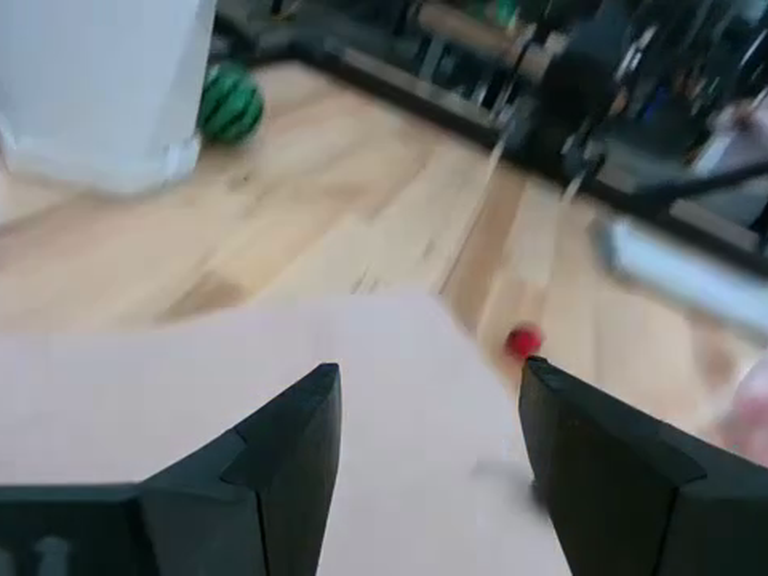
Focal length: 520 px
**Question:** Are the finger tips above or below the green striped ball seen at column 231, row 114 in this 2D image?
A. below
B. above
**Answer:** A

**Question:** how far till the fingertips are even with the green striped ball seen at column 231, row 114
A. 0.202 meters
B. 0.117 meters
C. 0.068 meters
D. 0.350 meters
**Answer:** D

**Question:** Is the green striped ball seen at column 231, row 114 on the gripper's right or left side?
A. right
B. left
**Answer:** B

